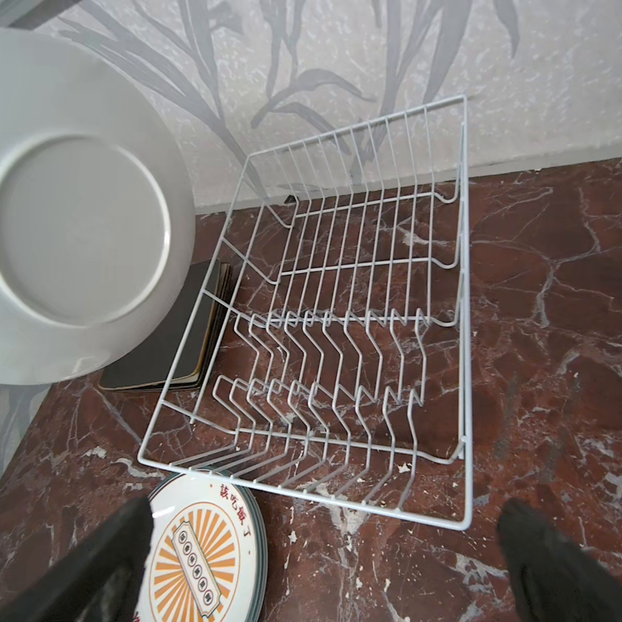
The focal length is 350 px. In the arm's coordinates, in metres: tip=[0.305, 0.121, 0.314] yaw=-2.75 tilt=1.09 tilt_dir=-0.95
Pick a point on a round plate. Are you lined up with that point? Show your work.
Round plate: at (16, 201)
Spot straight below the gripper: (445, 542)
Offset right in the picture ~ -0.161 m
Offset up in the picture ~ 0.145 m
Picture right, in the arm's axes = (cos(yaw), sin(yaw)) = (cos(-2.75), sin(-2.75)) = (-0.924, -0.382)
Picture up, in the arm's axes = (-sin(yaw), cos(yaw)) = (0.382, -0.924)
Move = offset right * picture right + offset up * picture up = -0.161 * (-0.924, -0.382) + 0.145 * (0.382, -0.924) = (0.204, -0.072) m
New position = tip + move = (0.305, 0.121) + (0.204, -0.072) = (0.509, 0.049) m
Length of the move = sqrt(0.204**2 + (-0.072)**2) = 0.216 m
Lined up (within 0.02 m)? 0.216 >= 0.02, so no
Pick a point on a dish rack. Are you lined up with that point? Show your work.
Dish rack: at (327, 411)
Spot straight below the gripper: (445, 542)
Offset right in the picture ~ -0.118 m
Offset up in the picture ~ 0.134 m
Picture right, in the arm's axes = (cos(yaw), sin(yaw)) = (cos(-2.75), sin(-2.75)) = (-0.924, -0.382)
Picture up, in the arm's axes = (-sin(yaw), cos(yaw)) = (0.382, -0.924)
Move = offset right * picture right + offset up * picture up = -0.118 * (-0.924, -0.382) + 0.134 * (0.382, -0.924) = (0.160, -0.079) m
New position = tip + move = (0.305, 0.121) + (0.160, -0.079) = (0.465, 0.042) m
Length of the move = sqrt(0.160**2 + (-0.079)**2) = 0.178 m
Lined up (within 0.02 m)? 0.178 >= 0.02, so no
